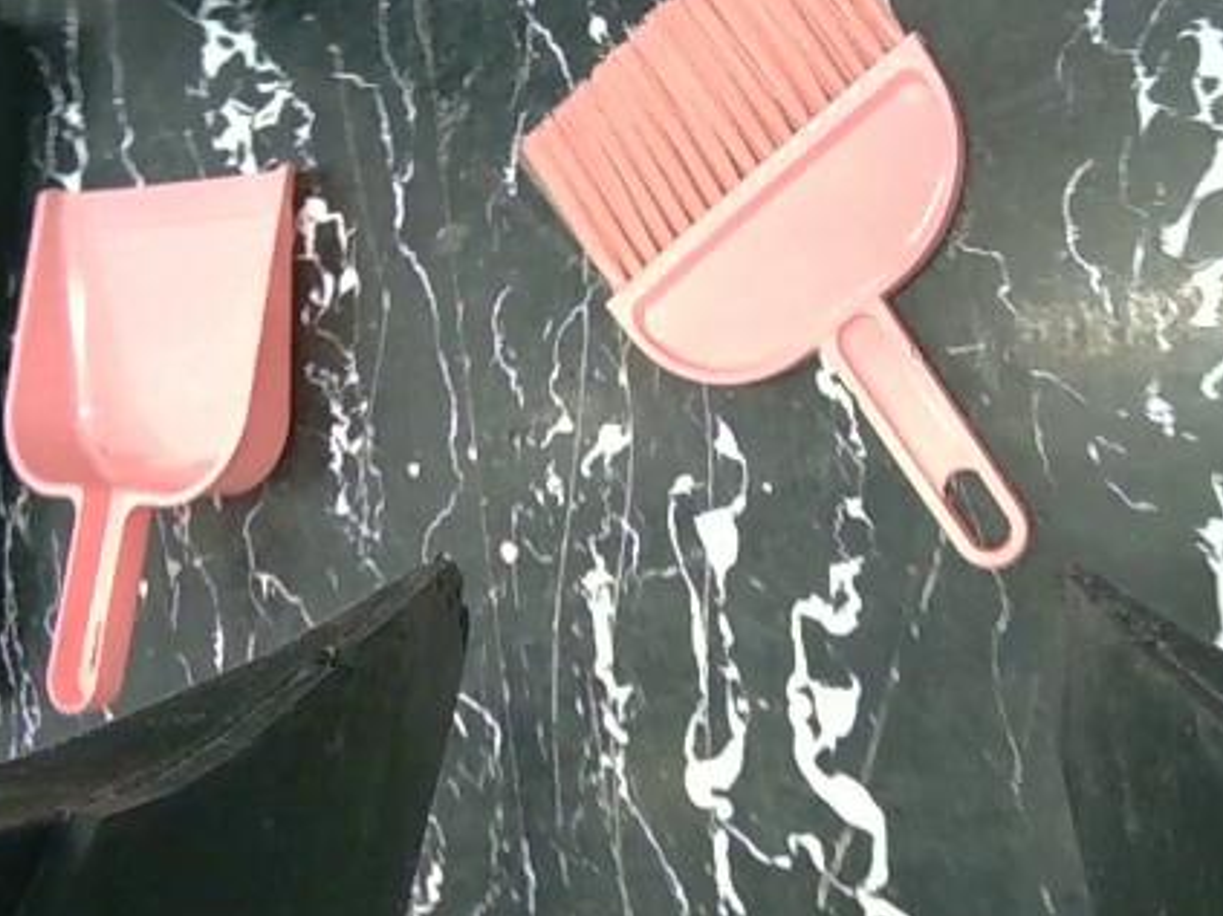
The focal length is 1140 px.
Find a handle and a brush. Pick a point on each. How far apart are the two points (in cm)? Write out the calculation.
Handle: pixel (912, 408), depth ≈ 31.6 cm
Brush: pixel (756, 163), depth ≈ 33.1 cm
Difference in the image plane ≈ 8.4 cm
Depth difference = 33.1 - 31.6 = 1.5 cm
Straight-line distance = √(difference in the image plane² + depth difference²) = √(8.4² + 1.5²) = 8.5 cm
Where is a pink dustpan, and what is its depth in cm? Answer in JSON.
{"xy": [154, 333], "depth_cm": 44.9}
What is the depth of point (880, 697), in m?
0.328
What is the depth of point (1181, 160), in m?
0.287
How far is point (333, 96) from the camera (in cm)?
40.8
